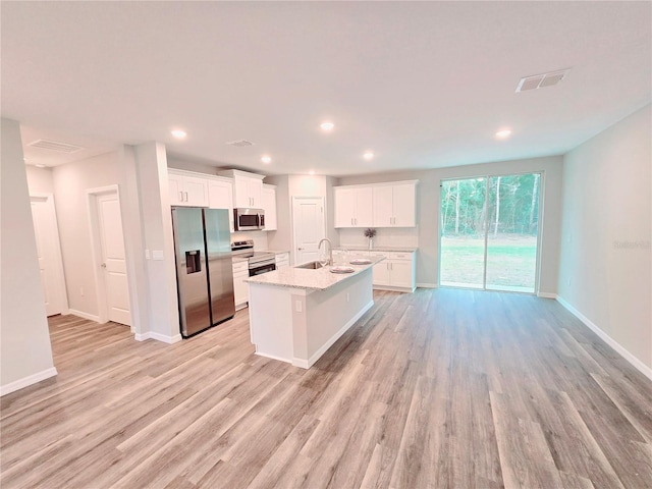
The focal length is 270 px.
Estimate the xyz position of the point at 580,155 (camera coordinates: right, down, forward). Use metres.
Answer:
(3.91, -1.37, 4.16)

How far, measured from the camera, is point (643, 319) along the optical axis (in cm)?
271

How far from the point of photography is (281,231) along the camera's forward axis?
6.16 metres

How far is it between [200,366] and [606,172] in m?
5.43

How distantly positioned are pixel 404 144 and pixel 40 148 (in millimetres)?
4877

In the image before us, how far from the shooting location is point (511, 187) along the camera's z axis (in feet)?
17.9

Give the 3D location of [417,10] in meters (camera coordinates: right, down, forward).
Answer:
(0.47, -1.19, 1.38)

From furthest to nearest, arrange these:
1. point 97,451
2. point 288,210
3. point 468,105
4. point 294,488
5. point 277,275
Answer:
point 288,210
point 277,275
point 468,105
point 97,451
point 294,488

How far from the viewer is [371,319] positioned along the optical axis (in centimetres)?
429

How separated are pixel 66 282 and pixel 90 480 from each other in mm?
4552

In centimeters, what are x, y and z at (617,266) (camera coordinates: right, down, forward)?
(336, 25, 312)

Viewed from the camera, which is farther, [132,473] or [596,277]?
[596,277]

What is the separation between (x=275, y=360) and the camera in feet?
10.2

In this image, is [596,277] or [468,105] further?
[596,277]

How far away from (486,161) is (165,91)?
5427 mm

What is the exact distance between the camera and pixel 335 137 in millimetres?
3436

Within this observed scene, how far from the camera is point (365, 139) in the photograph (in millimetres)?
3559

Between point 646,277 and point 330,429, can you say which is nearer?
point 330,429

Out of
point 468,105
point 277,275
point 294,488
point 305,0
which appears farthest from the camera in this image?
point 277,275

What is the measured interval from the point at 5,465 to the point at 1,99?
8.94ft

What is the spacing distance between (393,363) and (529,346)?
1717 millimetres

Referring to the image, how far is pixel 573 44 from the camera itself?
1671 mm

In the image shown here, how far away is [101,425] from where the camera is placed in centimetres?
215
